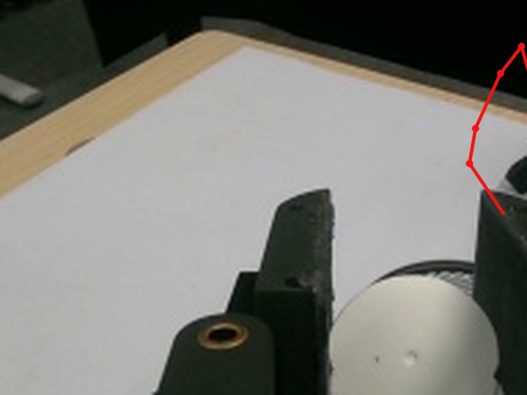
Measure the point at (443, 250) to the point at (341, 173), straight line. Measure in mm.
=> Around 106 mm.
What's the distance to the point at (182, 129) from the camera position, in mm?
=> Estimated at 514 mm.
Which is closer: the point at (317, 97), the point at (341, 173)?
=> Closer: the point at (341, 173)
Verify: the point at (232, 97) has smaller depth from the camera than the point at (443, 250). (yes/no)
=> no
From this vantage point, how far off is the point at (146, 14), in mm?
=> Roughly 1496 mm from the viewpoint.
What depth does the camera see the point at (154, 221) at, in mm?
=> It's 427 mm away.
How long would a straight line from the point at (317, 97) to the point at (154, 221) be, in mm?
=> Somewhere around 201 mm.
